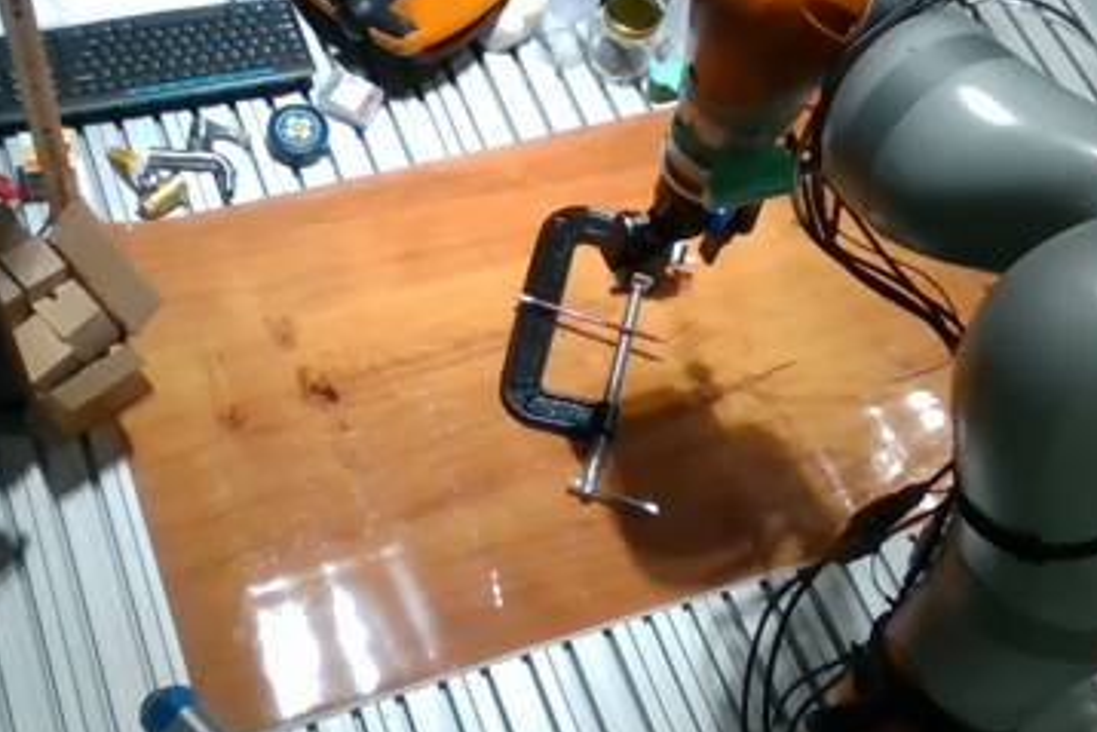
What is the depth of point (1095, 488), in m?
0.734
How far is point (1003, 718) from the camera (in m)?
0.883
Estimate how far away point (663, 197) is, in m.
1.211
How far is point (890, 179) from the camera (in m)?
0.842
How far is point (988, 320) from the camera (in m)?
0.730
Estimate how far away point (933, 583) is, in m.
0.907
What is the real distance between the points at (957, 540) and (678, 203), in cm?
43.7
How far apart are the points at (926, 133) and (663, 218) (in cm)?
41.5
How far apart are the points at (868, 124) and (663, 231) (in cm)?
39.6
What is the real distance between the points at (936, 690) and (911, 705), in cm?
2.2
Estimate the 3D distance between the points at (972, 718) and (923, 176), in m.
0.346
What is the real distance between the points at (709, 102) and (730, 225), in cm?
25.1
